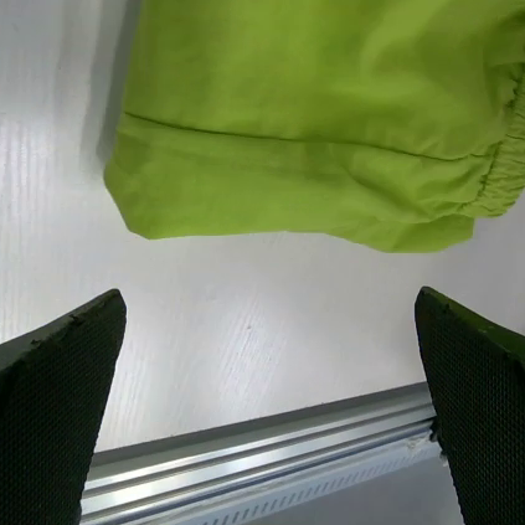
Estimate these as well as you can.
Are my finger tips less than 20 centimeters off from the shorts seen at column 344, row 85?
yes
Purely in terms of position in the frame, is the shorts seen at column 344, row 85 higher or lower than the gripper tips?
higher
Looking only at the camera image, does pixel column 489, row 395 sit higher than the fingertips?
no
